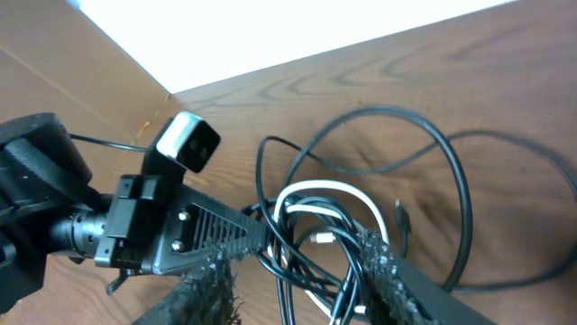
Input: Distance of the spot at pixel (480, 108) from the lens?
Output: 0.353 m
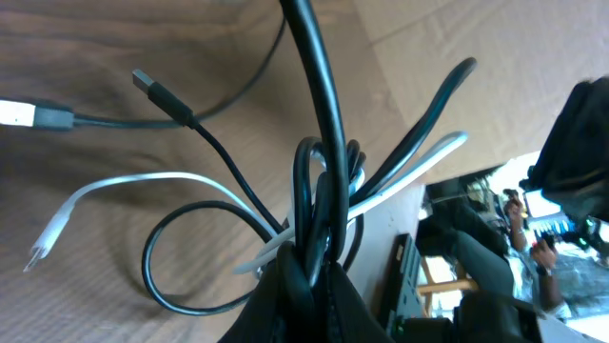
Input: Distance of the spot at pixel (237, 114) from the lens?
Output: 0.303 m
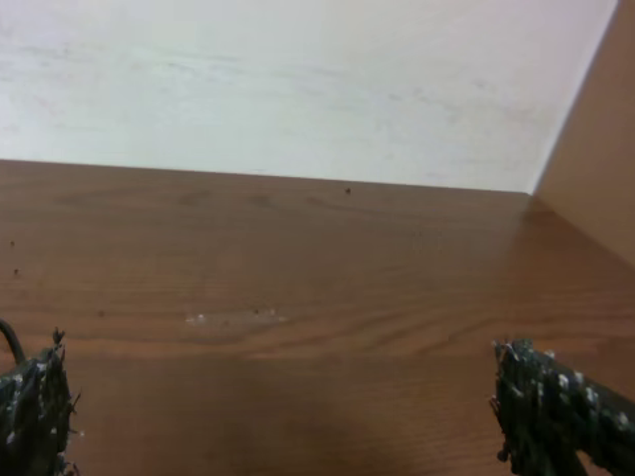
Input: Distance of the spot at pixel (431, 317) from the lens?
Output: 0.394 m
